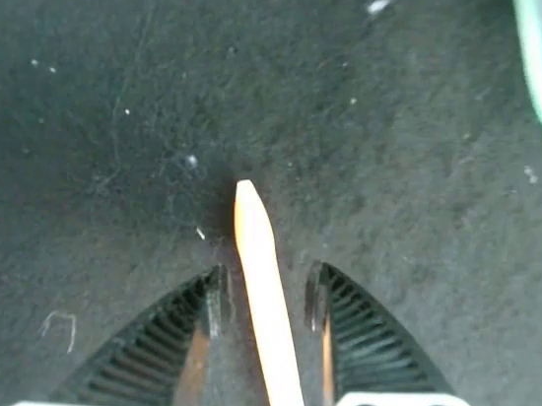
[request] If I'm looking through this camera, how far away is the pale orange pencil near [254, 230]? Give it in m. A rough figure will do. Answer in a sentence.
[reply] In this image, the depth of the pale orange pencil near [254, 230] is roughly 0.14 meters.
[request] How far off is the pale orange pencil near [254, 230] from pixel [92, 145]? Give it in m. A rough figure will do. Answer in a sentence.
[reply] The direct distance between pixel [92, 145] and the pale orange pencil near [254, 230] works out to 0.05 meters.
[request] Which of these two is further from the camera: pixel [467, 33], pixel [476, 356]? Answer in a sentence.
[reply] Between pixel [467, 33] and pixel [476, 356], the more distant from the lens is pixel [476, 356].
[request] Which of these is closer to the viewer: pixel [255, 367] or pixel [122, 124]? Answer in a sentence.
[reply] Of pixel [255, 367] and pixel [122, 124], the camera is closer to pixel [122, 124].
